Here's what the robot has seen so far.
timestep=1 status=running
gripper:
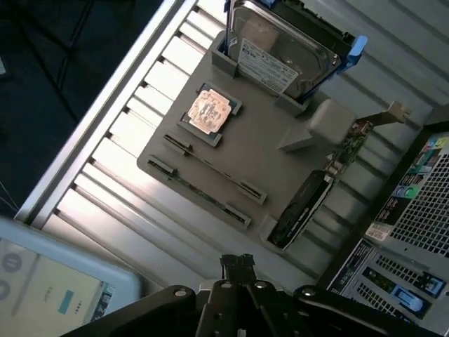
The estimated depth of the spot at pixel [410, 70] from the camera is 36.2 centimetres.
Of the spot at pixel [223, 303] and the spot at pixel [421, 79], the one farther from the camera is the spot at pixel [421, 79].
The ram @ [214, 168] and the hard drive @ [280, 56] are 14.3 centimetres apart.
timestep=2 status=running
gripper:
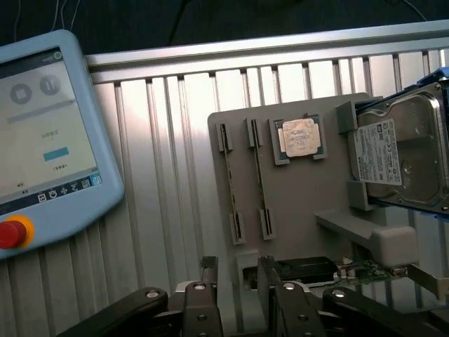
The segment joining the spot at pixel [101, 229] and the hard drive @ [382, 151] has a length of 33.0 centimetres.
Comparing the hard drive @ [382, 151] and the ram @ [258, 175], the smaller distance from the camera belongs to the hard drive.
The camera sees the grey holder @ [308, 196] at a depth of 34.4 centimetres.
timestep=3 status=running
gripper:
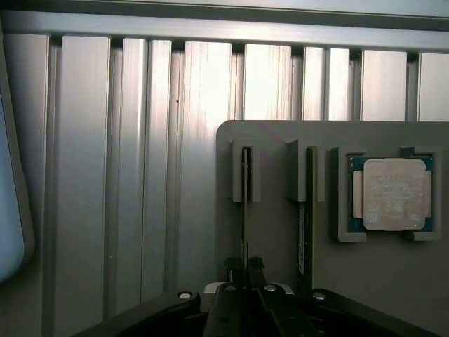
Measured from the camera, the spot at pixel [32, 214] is 17.5 centimetres away.
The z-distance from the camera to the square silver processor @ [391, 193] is 16.4 centimetres.
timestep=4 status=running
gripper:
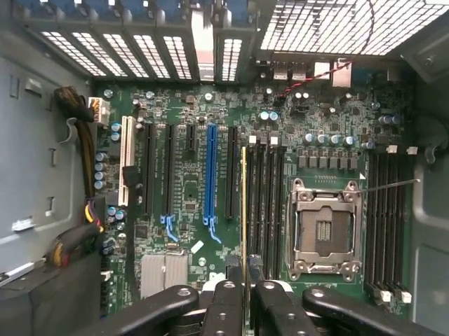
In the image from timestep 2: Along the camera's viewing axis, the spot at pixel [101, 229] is 34.3 centimetres out.
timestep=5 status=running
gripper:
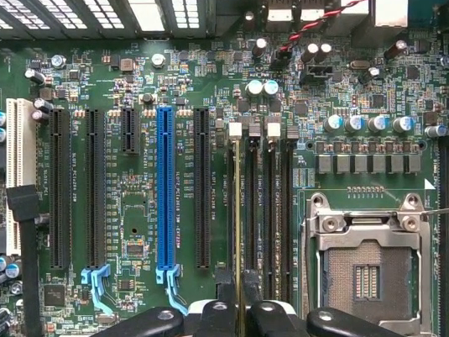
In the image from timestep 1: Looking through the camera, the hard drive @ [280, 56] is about 24.7 centimetres away.
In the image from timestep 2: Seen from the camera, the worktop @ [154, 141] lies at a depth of 34.7 centimetres.
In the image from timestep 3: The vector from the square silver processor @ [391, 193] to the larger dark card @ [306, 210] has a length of 5.4 centimetres.
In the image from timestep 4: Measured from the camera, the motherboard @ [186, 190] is 27.7 centimetres away.
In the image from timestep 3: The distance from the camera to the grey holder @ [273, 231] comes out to 17.6 centimetres.
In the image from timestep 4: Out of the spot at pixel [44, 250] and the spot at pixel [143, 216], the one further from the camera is the spot at pixel [143, 216].
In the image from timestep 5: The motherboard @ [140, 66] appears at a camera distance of 19.2 centimetres.
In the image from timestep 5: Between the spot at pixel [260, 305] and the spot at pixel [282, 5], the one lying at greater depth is the spot at pixel [282, 5].
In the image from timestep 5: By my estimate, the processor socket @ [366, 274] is 19.3 centimetres from the camera.
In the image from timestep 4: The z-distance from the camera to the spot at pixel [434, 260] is 25.3 centimetres.
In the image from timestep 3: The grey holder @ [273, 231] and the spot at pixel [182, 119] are 9.3 centimetres apart.
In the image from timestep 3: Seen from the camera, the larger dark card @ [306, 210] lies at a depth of 15.8 centimetres.
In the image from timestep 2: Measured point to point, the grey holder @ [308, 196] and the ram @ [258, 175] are 7.0 centimetres apart.
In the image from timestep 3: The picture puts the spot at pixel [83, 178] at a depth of 17.7 centimetres.
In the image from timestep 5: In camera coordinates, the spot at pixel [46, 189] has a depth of 19.0 centimetres.
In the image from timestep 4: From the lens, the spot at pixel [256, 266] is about 13.6 centimetres away.
